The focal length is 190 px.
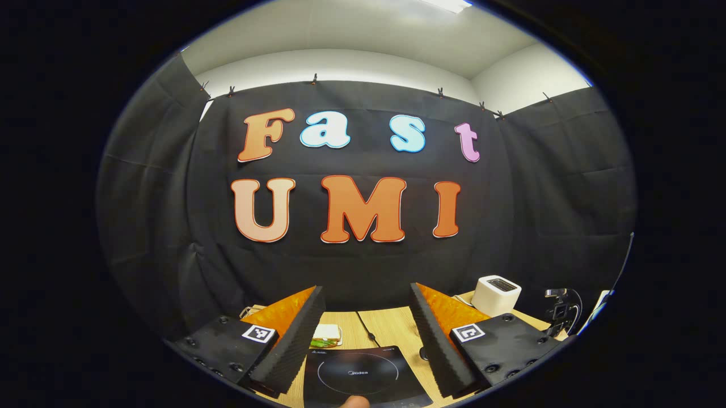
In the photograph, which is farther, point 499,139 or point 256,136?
point 499,139

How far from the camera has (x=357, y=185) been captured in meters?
0.75

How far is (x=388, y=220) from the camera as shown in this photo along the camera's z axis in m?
0.76

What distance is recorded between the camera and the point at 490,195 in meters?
0.87

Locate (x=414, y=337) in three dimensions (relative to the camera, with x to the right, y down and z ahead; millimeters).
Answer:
(187, 549, 473)

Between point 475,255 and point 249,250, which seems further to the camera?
point 475,255

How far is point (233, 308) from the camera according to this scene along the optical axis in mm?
594

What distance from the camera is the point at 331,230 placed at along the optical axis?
721 millimetres

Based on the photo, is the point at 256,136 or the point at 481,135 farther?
the point at 481,135

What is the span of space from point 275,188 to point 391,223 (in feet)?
1.69

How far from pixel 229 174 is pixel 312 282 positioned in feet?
2.23

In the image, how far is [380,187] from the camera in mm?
744

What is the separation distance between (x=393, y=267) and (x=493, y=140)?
112.4cm

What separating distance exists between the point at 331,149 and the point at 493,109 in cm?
220.5

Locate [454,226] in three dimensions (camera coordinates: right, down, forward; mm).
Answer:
(453, 119, 811)

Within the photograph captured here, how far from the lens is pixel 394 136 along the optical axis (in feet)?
2.62

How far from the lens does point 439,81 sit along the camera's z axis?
1507mm
